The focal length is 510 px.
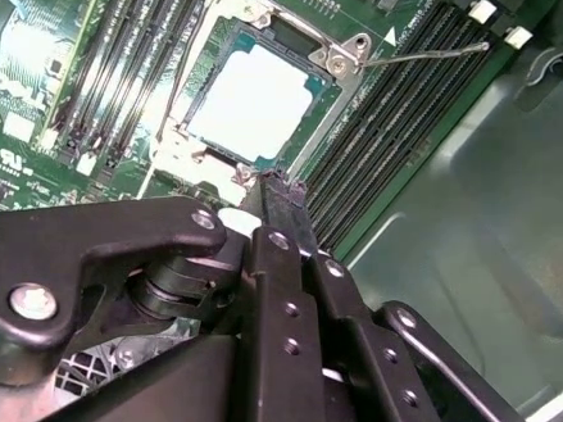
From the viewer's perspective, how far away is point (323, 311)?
0.365 ft

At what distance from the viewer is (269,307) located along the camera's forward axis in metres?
0.091

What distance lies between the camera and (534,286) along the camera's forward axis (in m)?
0.179

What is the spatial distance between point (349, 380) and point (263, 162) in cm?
17.1

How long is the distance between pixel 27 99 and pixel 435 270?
0.204m

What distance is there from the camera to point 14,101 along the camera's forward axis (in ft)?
0.769

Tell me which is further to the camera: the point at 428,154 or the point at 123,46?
the point at 428,154

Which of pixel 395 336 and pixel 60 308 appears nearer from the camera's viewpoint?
pixel 60 308

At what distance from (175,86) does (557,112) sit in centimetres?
16.0

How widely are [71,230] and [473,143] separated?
211 mm

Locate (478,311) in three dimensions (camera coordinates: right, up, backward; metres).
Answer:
(0.073, -0.037, -0.192)

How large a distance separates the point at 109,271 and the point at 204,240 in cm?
2.3

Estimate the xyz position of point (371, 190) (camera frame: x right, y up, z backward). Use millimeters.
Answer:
(46, 10, -270)

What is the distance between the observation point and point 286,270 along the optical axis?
0.109 metres

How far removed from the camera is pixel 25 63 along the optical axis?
0.226 meters

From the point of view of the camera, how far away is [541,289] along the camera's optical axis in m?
0.176

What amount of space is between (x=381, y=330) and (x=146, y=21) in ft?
0.579

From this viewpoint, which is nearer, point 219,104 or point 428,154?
point 219,104

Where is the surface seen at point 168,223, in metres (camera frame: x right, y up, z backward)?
(-0.024, -0.003, -0.105)

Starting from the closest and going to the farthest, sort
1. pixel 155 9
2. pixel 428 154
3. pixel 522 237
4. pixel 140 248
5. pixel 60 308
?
pixel 60 308, pixel 140 248, pixel 522 237, pixel 155 9, pixel 428 154

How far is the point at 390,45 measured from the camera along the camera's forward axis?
0.777 ft

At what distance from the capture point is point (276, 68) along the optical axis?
23.1 cm

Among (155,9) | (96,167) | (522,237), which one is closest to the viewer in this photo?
(522,237)
